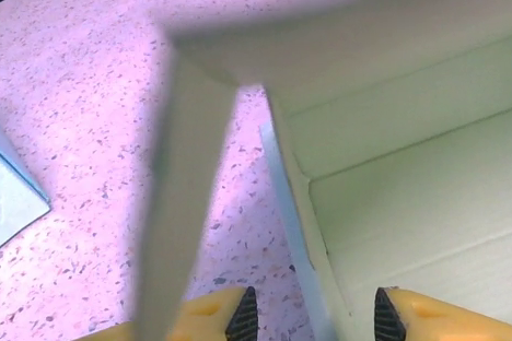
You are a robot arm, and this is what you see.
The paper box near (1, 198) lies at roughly 20 cm from the camera.
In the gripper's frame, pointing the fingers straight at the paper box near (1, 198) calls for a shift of 15 cm to the left and 3 cm down.
